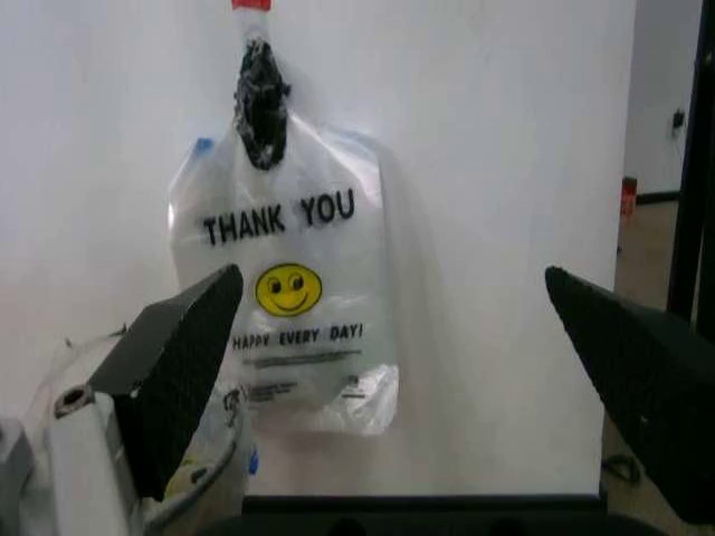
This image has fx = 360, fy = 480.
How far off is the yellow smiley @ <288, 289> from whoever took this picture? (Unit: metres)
approximately 0.55 m
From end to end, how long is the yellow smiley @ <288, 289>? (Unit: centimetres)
approximately 10 cm
